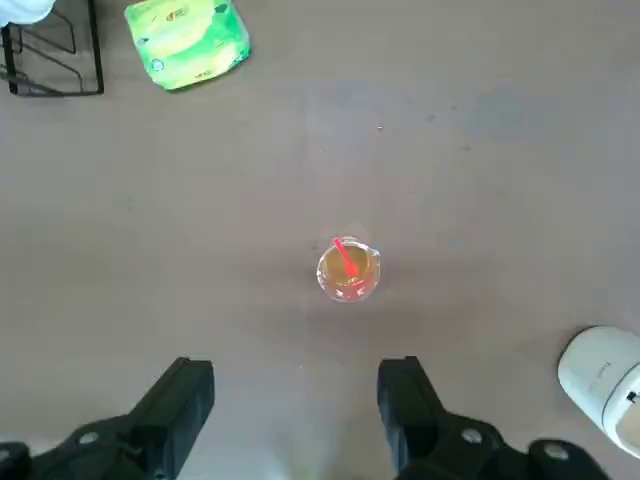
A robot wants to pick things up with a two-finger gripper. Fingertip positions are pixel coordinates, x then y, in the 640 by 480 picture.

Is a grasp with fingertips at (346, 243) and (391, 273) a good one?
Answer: Yes

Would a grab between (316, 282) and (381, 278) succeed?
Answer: Yes

